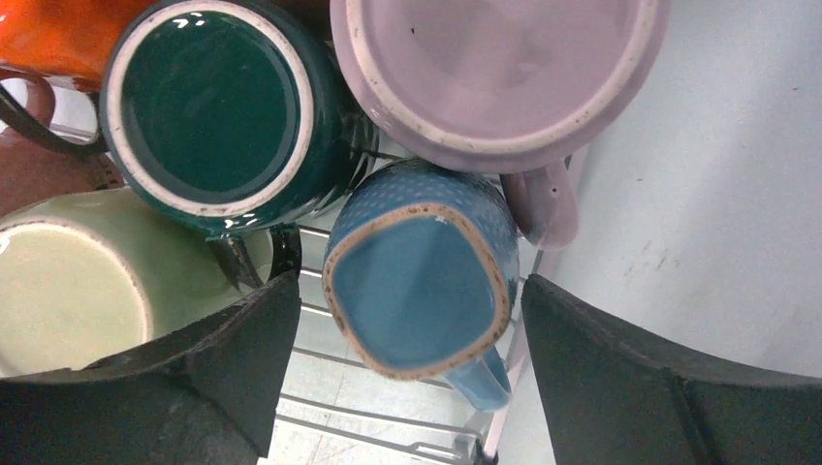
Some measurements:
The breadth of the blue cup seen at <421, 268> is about 5.8 cm.
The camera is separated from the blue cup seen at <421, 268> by 12.2 cm.
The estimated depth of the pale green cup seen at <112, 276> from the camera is 14.5 cm.
